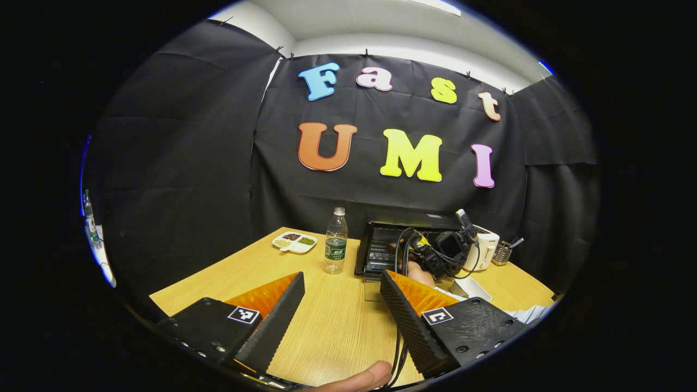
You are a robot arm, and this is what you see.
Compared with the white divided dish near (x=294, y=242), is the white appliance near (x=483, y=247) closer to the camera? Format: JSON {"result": true}
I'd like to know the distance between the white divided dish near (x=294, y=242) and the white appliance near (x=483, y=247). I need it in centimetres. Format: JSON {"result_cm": 66.7}
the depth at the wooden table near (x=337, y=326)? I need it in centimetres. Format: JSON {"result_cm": 24.7}
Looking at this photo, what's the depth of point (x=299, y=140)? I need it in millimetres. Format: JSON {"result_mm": 832}
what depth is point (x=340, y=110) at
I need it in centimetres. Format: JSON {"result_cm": 82.6}
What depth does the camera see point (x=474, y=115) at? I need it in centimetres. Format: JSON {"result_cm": 73.9}
